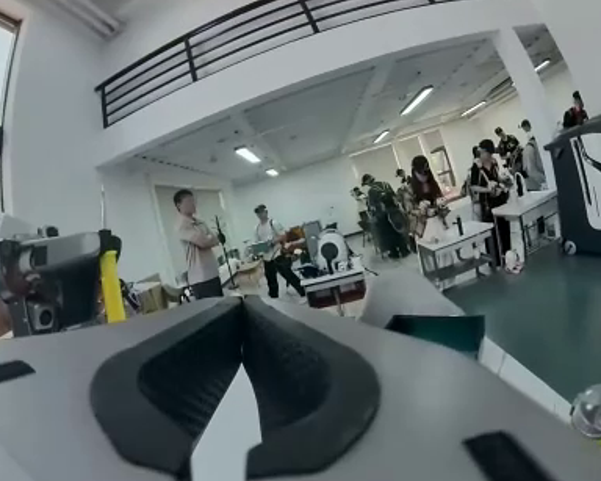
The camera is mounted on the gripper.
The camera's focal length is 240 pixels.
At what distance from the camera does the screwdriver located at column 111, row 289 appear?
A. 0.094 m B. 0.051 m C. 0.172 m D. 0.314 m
C. 0.172 m
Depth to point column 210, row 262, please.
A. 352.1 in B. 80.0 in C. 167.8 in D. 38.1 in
B. 80.0 in
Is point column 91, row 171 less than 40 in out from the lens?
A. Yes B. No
B. No
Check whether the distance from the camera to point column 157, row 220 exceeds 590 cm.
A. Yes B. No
B. No
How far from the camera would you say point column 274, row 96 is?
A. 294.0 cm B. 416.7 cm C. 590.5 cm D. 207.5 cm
D. 207.5 cm
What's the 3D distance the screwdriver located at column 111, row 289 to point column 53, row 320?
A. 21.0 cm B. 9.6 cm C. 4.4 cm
B. 9.6 cm
